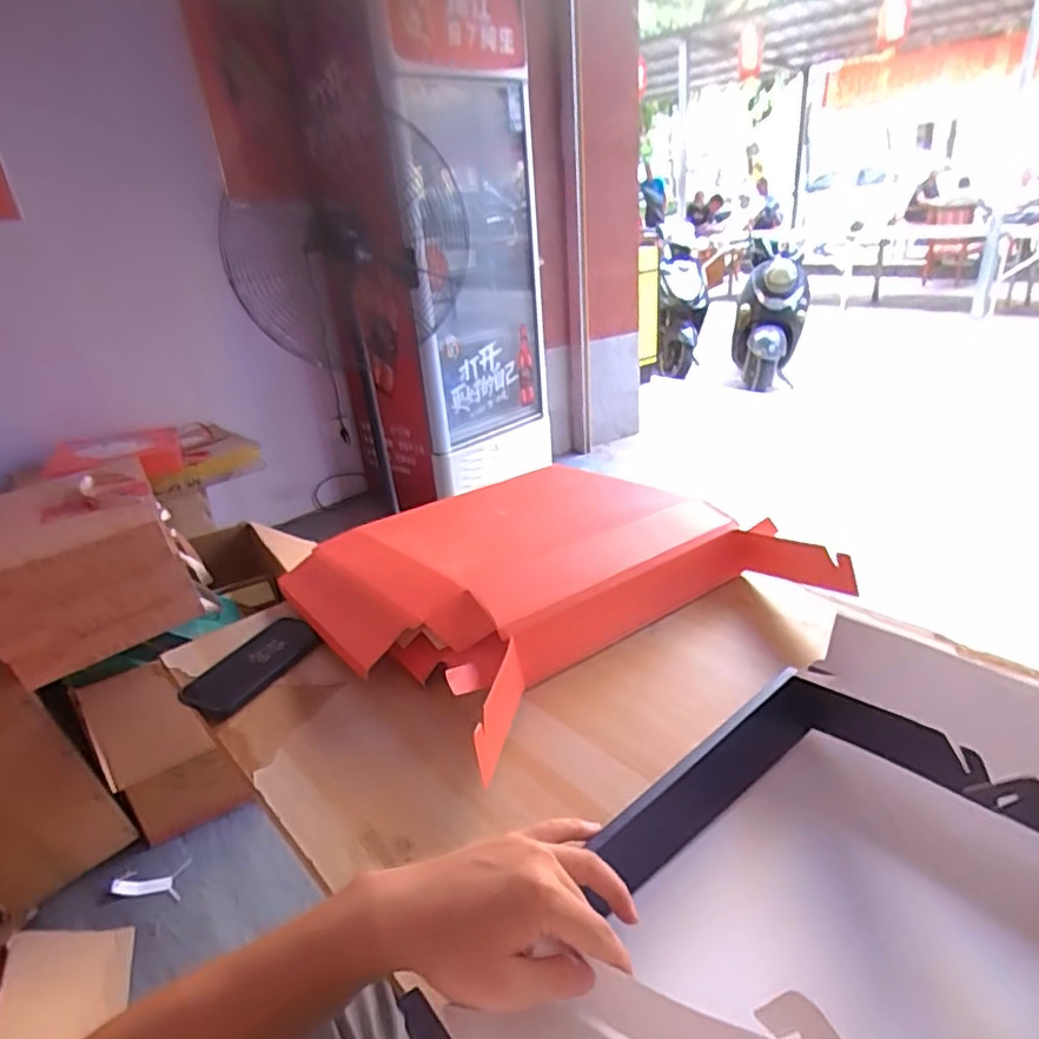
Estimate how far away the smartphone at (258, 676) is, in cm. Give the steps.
Opposite edges: (195, 710), (312, 627)
True size across the line of sight ≈ 16.3 cm
Apparent size = √((312 − 195)² + (710 − 627)²) = 143 px
Focal length ≈ 670 px
Distance = focal length × true size / apparent size = 670 × 16.3 / 143 = 76.4 cm
